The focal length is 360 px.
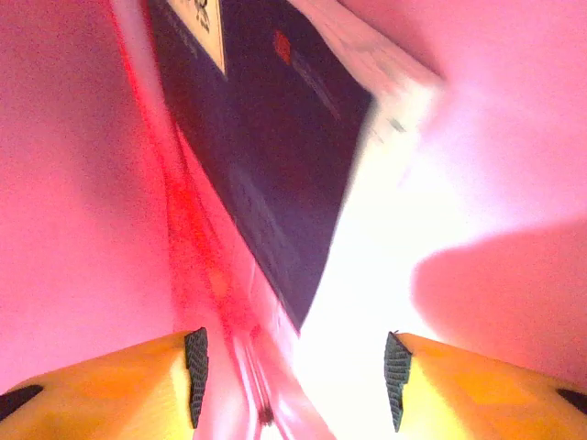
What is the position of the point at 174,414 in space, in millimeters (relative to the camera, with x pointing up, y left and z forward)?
(-39, 23, 72)

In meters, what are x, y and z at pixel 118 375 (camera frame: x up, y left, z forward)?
(-0.030, 0.034, 0.070)

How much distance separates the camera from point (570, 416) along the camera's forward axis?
56mm

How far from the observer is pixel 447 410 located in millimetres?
59

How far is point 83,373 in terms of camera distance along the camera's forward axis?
68 millimetres

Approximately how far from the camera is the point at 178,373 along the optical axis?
73 millimetres

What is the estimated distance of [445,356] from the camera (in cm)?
7.6

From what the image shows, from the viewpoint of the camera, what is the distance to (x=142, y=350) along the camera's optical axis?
7.8cm

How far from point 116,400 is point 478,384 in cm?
6.5

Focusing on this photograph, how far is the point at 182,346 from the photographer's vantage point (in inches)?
3.12

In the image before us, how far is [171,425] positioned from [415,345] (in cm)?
5.4

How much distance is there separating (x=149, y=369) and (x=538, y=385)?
72 millimetres

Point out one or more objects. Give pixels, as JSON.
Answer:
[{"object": "dark navy book", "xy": [276, 137]}]

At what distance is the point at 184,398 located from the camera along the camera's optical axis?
0.077 meters
